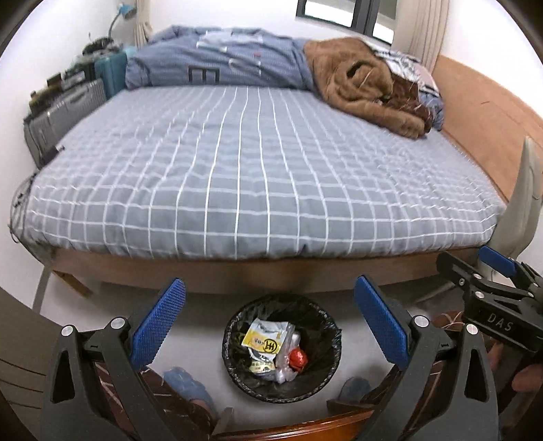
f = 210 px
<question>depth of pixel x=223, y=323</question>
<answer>Roughly 0.676 m from the viewpoint.</answer>
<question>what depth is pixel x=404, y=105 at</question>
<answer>Roughly 0.712 m.</answer>
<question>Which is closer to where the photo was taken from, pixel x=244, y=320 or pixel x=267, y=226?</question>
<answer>Pixel x=267, y=226 is nearer the lens.</answer>
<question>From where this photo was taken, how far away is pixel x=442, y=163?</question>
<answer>Roughly 0.619 m from the viewpoint.</answer>
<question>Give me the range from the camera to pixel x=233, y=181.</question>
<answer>The depth is 0.356 m.</answer>
